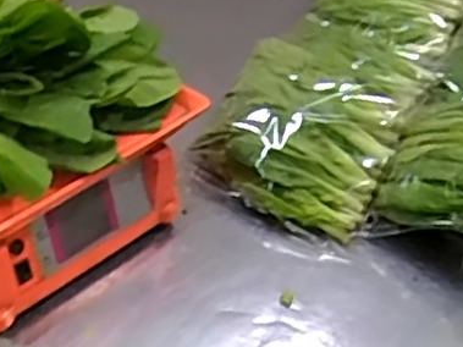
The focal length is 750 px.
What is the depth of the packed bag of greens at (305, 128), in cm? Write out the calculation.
Endpoints: (227, 93), (376, 186)
Physical size ~ 18.5 cm
Size in the image = sqrt((376 - 227)**2 + (186 - 93)**2) = 176 px
Distance from the camera = focal length * physical size / size in the image = 750 * 18.5 / 176 = 78.8 cm
